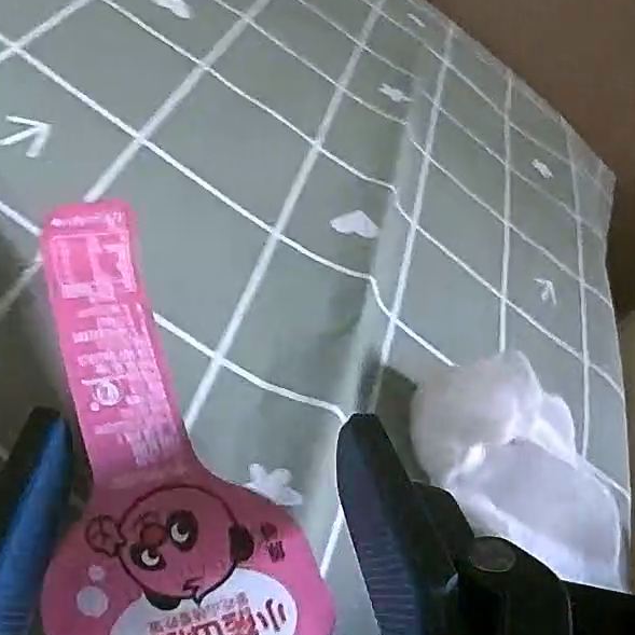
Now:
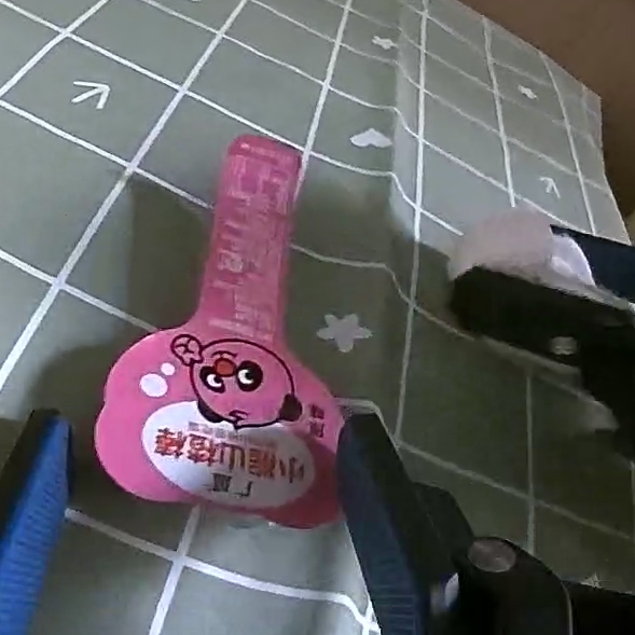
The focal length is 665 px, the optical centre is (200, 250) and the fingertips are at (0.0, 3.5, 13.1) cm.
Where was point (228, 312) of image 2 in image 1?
[128, 461]
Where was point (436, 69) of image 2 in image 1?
[447, 132]
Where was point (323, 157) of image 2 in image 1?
[295, 245]
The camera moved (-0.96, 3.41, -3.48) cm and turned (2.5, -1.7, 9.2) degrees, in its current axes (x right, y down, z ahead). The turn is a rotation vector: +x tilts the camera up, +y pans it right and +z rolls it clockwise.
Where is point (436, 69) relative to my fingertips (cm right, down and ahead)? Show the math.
Same point in image 1: (447, 132)
Lens distortion: too large to triangulate
Estimated depth ≈ 32.2 cm
Right of the camera ≈ 12.2 cm
Down from the camera ≈ -9.4 cm
Offset = (right, down, depth) - fingertips = (12.2, -9.4, 32.2) - (0.0, 3.5, 13.1) = (12.2, -12.9, 19.1) cm
Between the fingers? no
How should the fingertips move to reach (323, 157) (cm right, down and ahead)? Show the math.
Same point in image 1: (295, 245)
Lens distortion: small
With the camera's turn undone = (295, 245) rotated by (-2.5, 1.7, -9.2) degrees = (315, 257)
Disparity in y = 257 - 157 = 100 px
Pixels from centre = 257 - 250 = 7 px
Depth = (focal length * move down - pixels from centre * move ahead) / disparity = (665 * 3.41 - 7 * (-3.48)) / 100 = (2267.65 - (-24.36)) / 100 = 2292.01 / 100 = 22.9 cm
Right of the camera = (x - centre x) * depth / focal length = (323 - 200) * 22.9 / 665 = 4.2 cm
Down from the camera = (y - centre y) * depth / focal length = (157 - 250) * 22.9 / 665 = -3.2 cm
Offset = (right, down, depth) - fingertips = (4.2, -3.2, 22.9) - (0.0, 3.5, 13.1) = (4.2, -6.7, 9.8) cm
Between the fingers? no
